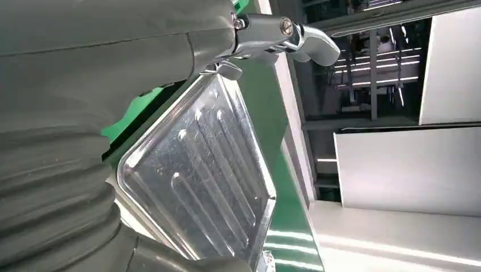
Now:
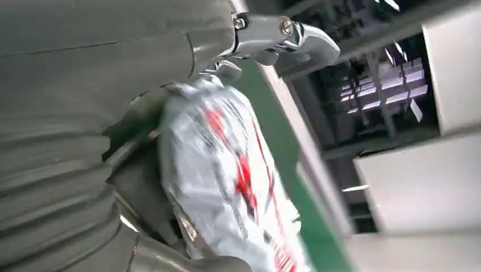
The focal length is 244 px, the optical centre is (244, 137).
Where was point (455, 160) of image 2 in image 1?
[423, 149]
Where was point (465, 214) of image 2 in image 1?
[416, 197]
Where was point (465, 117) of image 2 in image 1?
[443, 111]
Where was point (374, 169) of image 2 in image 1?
[349, 146]
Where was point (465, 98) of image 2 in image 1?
[449, 94]
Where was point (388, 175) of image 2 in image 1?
[361, 153]
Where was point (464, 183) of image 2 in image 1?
[423, 170]
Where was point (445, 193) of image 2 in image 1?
[405, 177]
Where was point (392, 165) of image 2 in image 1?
[366, 145]
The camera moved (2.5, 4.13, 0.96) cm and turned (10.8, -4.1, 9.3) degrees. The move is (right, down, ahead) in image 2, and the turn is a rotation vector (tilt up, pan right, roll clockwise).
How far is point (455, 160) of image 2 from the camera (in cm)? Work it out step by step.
In image 1: (423, 149)
Lens distortion: small
With the camera's turn undone = (423, 149) rotated by (-10.8, 4.1, -9.3) degrees = (458, 165)
Parallax in y = 165 - 160 = 5 px, too small to triangulate
Depth by eye ≈ 199.0 cm
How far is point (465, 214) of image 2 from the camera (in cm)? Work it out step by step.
In image 1: (416, 197)
Lens distortion: small
With the camera's turn undone = (416, 197) rotated by (-10.8, 4.1, -9.3) degrees = (467, 219)
Parallax in y = 219 - 214 = 5 px, too small to triangulate
Depth by eye ≈ 209.1 cm
